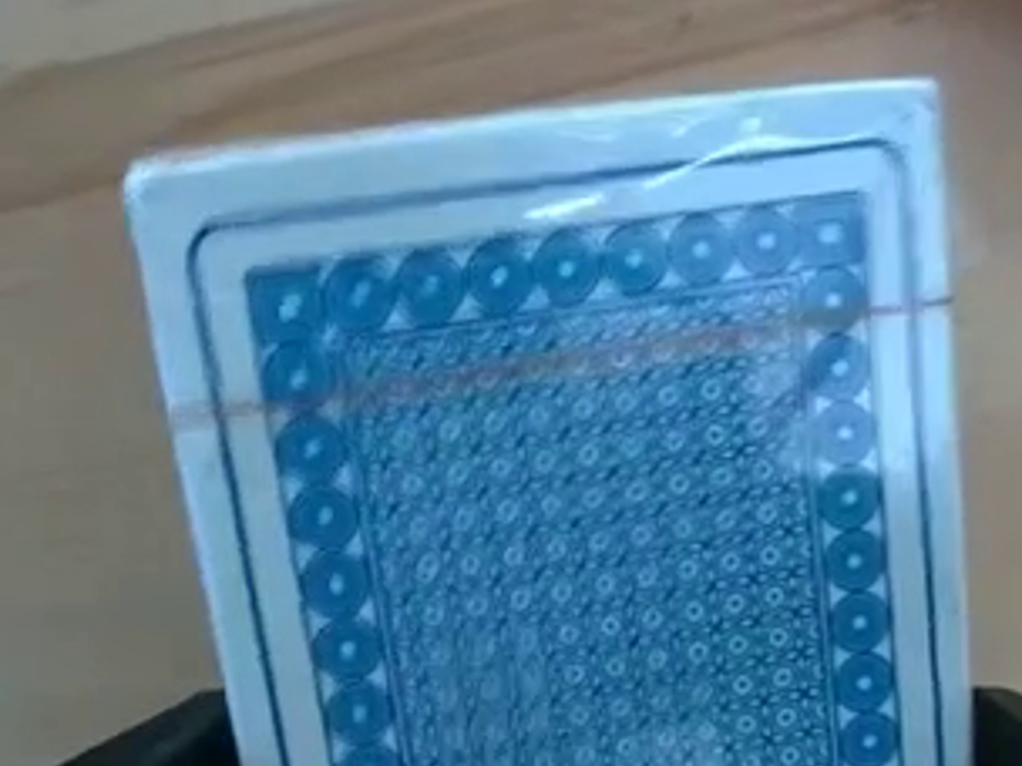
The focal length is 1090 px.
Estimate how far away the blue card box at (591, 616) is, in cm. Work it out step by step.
Real size: about 6.0 cm
Edges: (221, 662), (962, 571)
Size in the image = sqrt((962 - 221)^2 + (662 - 571)^2) = 747 px
Distance from the camera = focal length * real size / size in the image = 1090 * 6.0 / 747 = 8.8 cm
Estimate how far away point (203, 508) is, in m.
0.081
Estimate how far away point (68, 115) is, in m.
0.091
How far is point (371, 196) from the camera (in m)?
0.078
